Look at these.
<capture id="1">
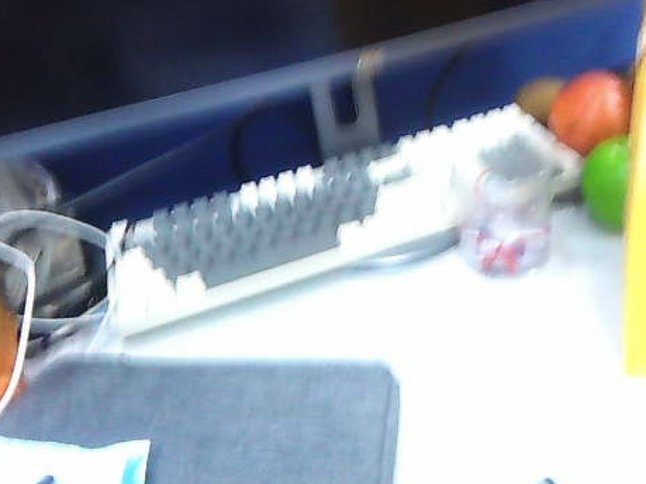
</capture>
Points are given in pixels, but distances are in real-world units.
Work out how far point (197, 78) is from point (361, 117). 20.7cm
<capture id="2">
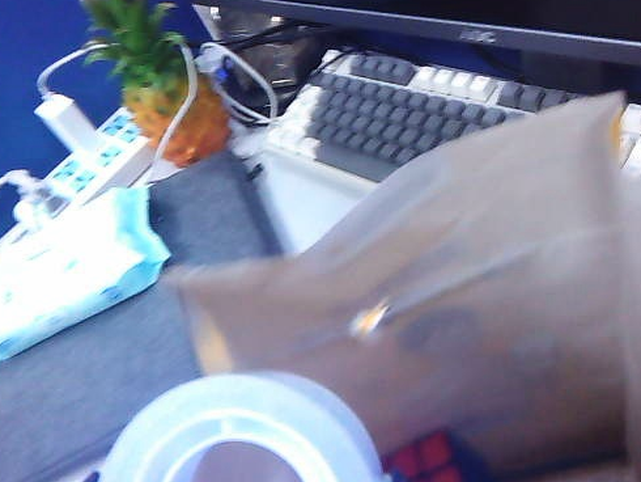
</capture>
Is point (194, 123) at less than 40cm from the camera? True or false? false
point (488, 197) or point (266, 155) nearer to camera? point (488, 197)
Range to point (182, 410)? 11.3cm
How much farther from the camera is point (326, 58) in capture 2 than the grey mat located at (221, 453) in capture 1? 26.7cm
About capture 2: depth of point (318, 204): 59.5cm
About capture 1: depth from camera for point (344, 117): 64.2cm
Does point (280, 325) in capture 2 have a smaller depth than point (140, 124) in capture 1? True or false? true
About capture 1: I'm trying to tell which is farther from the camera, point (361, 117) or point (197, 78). point (361, 117)
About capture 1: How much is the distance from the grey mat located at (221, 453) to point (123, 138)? 33.2cm
